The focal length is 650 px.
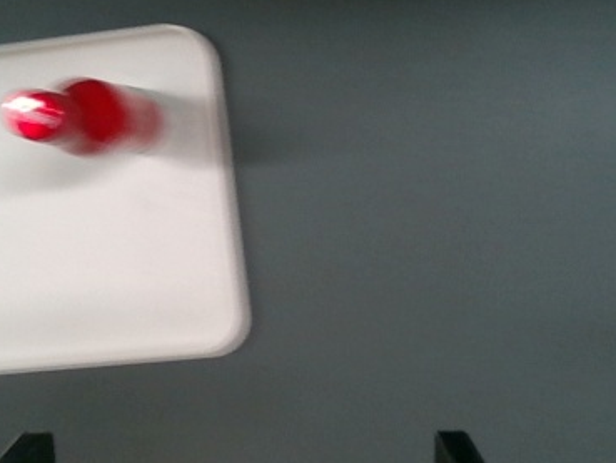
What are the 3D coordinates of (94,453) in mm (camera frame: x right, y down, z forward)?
(-183, 190, 542)

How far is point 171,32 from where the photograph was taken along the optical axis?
488 millimetres

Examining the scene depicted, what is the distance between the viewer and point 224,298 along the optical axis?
521 mm

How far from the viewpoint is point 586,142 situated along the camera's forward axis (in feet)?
1.660

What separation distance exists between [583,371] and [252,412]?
0.895 feet

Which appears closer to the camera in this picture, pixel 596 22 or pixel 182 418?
pixel 596 22

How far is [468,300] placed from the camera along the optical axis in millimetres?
524

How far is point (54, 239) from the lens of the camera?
51.3 centimetres

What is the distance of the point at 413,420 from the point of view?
539 mm

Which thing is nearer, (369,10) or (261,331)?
(369,10)

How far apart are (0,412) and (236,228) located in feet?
0.847

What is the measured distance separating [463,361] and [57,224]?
348 millimetres

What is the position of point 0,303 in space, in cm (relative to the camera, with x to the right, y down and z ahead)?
(-25.5, 6.0, 52.1)

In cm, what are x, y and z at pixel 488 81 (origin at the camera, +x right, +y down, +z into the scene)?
(13.8, -11.5, 49.8)

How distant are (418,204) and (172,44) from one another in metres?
0.228

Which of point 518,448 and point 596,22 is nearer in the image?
point 596,22

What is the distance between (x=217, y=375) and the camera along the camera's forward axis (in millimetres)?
532

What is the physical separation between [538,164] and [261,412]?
299 mm

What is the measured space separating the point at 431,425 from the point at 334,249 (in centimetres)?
16.9

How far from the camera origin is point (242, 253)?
1.693 feet

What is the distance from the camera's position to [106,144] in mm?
422
